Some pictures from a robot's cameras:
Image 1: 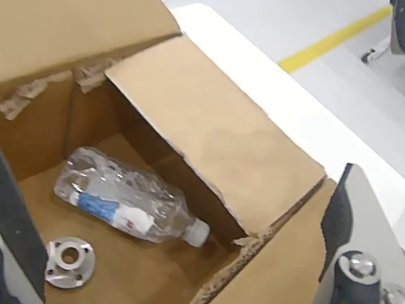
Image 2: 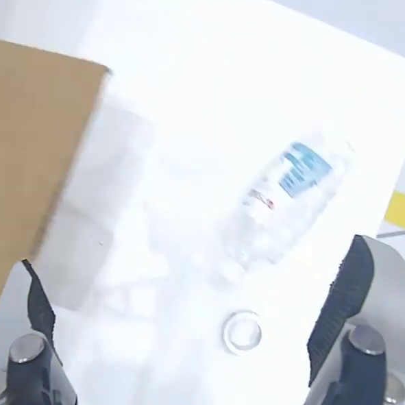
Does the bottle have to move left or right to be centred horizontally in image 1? right
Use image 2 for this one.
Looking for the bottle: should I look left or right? right
